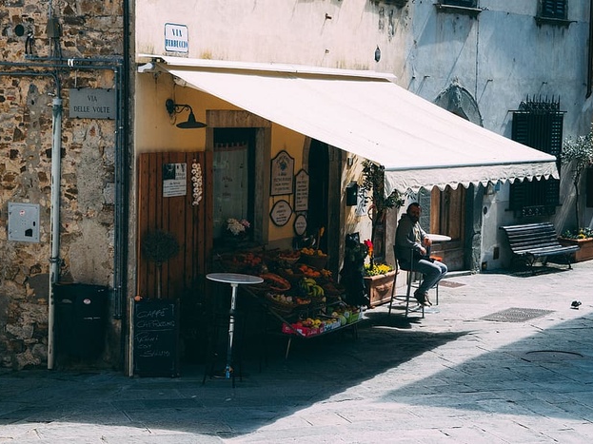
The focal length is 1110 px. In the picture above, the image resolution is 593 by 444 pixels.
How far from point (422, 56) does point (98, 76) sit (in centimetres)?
678

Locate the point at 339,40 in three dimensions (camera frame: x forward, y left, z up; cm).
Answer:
(1423, -55, 232)

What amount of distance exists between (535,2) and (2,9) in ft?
34.0

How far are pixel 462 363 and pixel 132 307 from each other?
3.52 metres

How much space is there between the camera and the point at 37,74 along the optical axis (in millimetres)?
10948

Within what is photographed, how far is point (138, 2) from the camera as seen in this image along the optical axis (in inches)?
415

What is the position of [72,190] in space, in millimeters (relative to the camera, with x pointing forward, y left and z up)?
(10891, 2185, 307)

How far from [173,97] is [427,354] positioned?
3.92 m

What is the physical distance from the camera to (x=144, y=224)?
10.8m

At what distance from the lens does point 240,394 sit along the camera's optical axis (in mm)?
10277

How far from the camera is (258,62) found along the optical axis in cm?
1249

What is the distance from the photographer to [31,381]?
10.7 meters

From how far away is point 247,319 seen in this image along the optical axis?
12192 mm

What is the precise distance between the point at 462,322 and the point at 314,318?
290 centimetres

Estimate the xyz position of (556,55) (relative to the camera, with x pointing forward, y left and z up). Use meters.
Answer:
(19.22, -4.49, 2.88)

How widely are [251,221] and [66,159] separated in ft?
9.18

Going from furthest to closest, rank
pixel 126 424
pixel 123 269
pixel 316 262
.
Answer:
pixel 316 262 > pixel 123 269 > pixel 126 424

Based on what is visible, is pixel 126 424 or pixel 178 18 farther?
pixel 178 18

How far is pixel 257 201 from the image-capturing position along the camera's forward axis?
42.6 ft

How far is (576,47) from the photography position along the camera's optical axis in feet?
64.5

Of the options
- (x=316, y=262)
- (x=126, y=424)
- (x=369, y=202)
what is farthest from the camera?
(x=369, y=202)

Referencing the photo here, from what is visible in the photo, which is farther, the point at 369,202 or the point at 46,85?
the point at 369,202

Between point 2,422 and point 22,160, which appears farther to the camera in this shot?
point 22,160
